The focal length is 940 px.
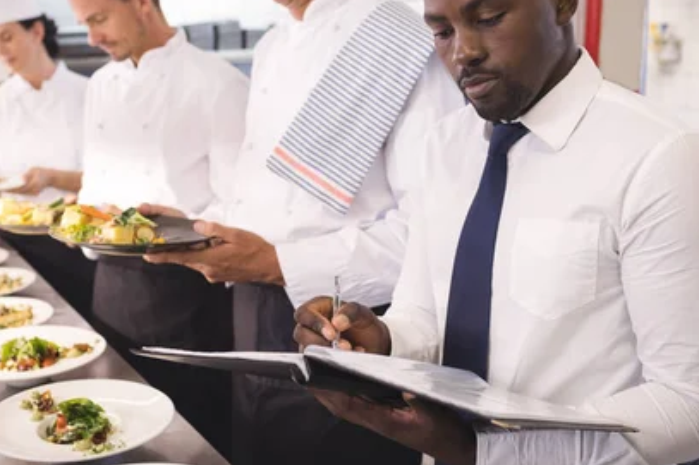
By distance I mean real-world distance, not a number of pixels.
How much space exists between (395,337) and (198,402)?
1863 millimetres

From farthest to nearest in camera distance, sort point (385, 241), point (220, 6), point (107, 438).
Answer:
1. point (220, 6)
2. point (385, 241)
3. point (107, 438)

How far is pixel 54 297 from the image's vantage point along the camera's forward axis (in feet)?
9.06

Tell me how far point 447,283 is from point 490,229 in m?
0.15

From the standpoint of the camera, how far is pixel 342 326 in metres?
1.54

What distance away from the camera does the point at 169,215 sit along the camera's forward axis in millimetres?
2623

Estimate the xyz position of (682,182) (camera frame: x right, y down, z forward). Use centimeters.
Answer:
(45, -7, 131)

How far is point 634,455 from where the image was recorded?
1350 mm

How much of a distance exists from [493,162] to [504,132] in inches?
2.0

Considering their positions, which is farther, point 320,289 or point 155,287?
point 155,287

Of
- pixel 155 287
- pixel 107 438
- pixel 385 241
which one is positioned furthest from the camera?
pixel 155 287

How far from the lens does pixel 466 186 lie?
5.27ft

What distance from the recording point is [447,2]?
1401 millimetres

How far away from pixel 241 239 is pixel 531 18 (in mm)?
1086

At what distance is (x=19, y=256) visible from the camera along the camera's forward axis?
3.44m

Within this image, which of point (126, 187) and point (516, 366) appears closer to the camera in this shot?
point (516, 366)

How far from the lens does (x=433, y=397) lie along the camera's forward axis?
112 centimetres

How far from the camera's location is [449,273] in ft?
5.32

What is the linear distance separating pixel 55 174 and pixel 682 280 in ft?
10.2

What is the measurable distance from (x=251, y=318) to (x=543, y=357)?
3.98 feet

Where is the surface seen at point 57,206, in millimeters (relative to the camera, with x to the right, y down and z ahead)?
(-1009, -88, 3213)

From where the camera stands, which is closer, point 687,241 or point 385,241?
point 687,241

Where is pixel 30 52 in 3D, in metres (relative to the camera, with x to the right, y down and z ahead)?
(-1.55, -0.87, 4.47)
